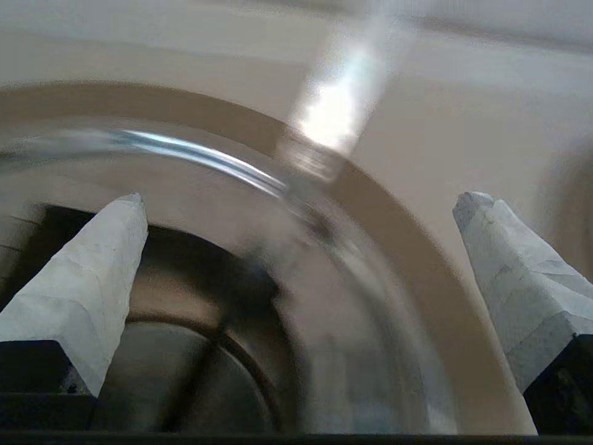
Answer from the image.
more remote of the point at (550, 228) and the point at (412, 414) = point at (550, 228)
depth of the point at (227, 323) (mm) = 157
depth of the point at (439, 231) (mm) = 207
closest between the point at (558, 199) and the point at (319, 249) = point at (319, 249)
